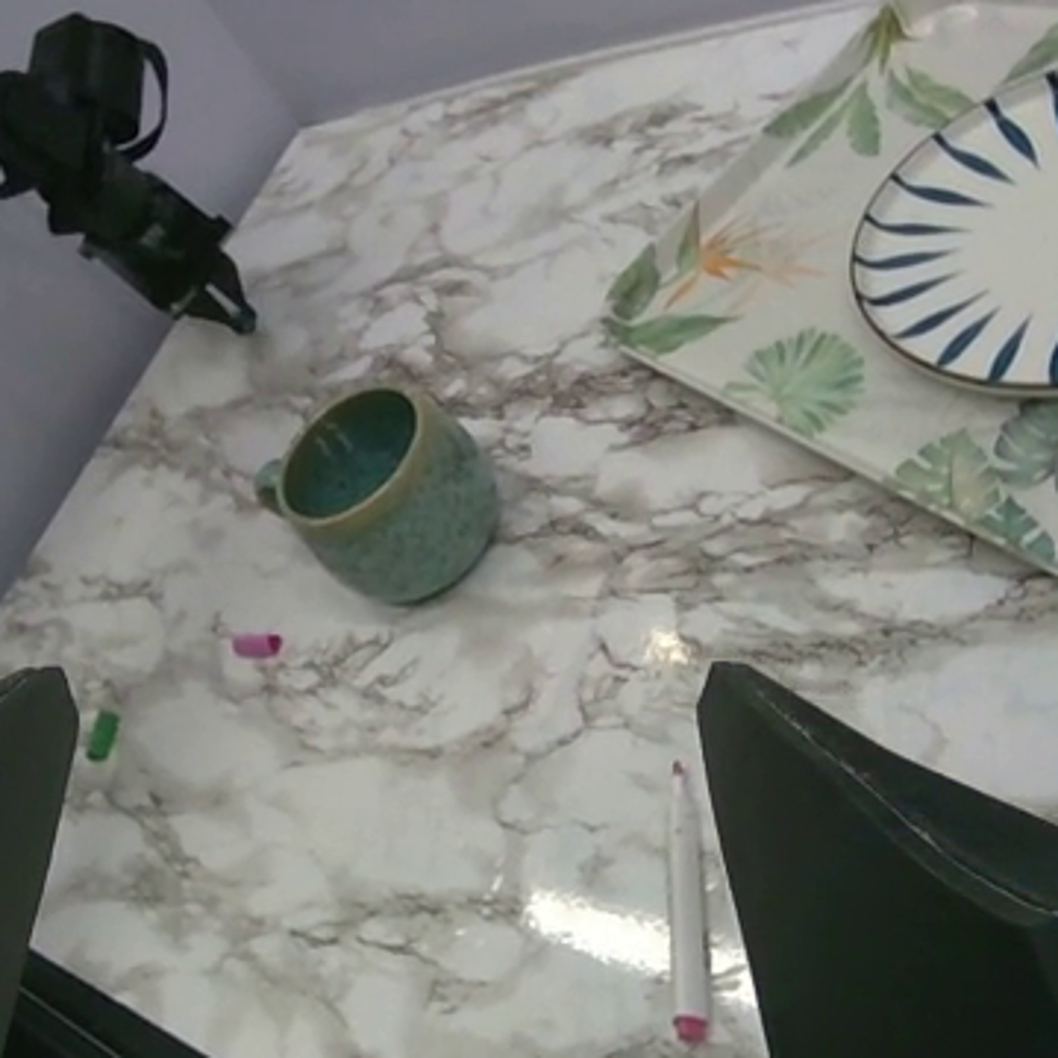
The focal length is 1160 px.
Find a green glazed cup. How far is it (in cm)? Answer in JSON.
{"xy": [415, 524], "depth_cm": 57.7}
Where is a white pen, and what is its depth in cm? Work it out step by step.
Pixel: (686, 818)
Edge pixels: (682, 768), (691, 1044)
Size in pixels = √((691 - 682)² + (1044 - 768)²) = 276 px
Real size ≈ 10.9 cm
Distance = focal length × real size / size in pixels = 1160 × 10.9 / 276 = 45.8 cm
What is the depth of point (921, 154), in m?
0.58
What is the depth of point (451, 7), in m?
0.89
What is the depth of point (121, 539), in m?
0.83
